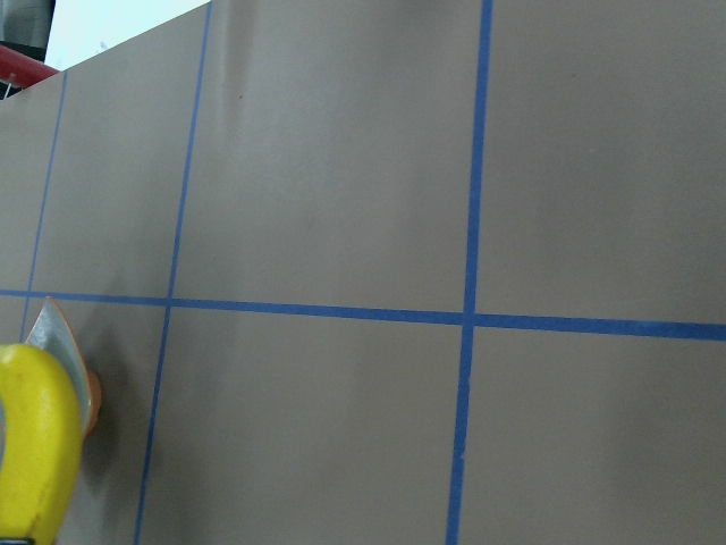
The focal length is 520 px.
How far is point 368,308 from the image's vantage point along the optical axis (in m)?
0.46

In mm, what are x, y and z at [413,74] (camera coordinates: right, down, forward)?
(45, -176, 469)

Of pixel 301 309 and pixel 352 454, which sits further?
pixel 301 309

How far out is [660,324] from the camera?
33.0 cm

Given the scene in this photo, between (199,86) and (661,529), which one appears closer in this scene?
(661,529)

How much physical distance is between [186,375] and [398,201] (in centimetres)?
31.6

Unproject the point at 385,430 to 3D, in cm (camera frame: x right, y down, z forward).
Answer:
(1.8, 13.2, 43.2)

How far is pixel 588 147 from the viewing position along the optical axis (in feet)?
1.23

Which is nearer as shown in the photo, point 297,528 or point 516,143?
point 516,143

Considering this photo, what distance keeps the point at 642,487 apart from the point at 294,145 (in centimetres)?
42.2

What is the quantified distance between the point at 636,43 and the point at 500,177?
0.13 m

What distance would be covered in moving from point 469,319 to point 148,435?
1.368 ft

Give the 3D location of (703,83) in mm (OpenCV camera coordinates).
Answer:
(220, -121, 337)

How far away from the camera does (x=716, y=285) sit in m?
0.32

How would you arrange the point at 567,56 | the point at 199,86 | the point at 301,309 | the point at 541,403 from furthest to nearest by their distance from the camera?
the point at 199,86
the point at 301,309
the point at 567,56
the point at 541,403

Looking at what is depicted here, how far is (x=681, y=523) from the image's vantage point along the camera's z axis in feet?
1.01

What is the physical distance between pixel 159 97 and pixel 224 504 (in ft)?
1.70

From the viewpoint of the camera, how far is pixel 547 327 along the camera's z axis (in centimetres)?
37.0

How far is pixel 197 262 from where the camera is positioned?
1.984 ft

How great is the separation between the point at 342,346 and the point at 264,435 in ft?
0.41

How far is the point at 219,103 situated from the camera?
2.052 ft

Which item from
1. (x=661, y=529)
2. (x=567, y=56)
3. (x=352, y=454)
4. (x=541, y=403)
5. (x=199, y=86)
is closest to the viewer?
(x=661, y=529)

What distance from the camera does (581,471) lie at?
344 mm
